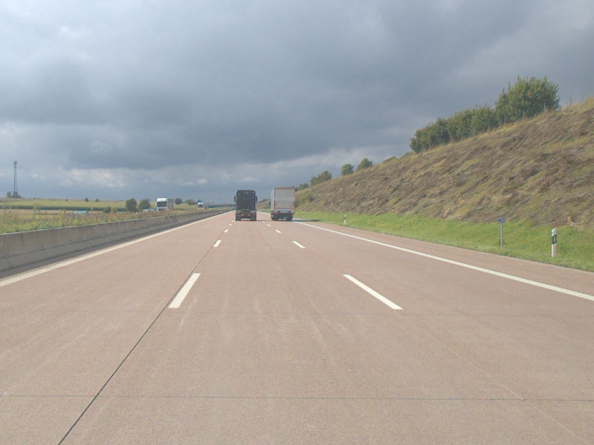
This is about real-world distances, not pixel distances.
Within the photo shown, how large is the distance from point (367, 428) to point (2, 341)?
4917 millimetres

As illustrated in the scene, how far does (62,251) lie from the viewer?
23085 millimetres

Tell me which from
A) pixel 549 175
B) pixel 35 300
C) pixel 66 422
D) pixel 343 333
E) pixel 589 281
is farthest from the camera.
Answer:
pixel 549 175

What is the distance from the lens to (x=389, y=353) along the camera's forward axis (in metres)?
8.17

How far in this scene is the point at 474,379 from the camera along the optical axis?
6.87 metres

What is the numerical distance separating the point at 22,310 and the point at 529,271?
12819 mm

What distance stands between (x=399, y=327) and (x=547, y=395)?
3.59 metres

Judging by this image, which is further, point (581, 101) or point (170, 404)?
point (581, 101)

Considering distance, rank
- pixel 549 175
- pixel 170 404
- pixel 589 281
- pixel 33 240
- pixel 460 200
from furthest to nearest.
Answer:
1. pixel 460 200
2. pixel 549 175
3. pixel 33 240
4. pixel 589 281
5. pixel 170 404

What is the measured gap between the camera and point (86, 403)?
5.79 metres

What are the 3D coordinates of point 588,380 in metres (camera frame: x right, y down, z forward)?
(2.63, 1.37, 6.99)

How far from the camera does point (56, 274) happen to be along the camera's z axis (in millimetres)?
16665

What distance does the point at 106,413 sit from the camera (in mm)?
5580

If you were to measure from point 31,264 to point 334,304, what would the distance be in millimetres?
10530

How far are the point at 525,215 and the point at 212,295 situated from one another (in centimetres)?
2989

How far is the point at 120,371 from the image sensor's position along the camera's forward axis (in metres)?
7.09

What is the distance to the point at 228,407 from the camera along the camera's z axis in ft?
19.4

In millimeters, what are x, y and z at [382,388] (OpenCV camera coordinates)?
(727, 1348, 6473)

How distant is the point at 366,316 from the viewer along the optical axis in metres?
10.8

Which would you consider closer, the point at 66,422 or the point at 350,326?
the point at 66,422

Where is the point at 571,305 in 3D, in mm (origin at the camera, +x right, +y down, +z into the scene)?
(4450, 1278, 12485)

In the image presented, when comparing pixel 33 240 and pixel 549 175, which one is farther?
pixel 549 175

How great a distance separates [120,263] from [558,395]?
15245 mm
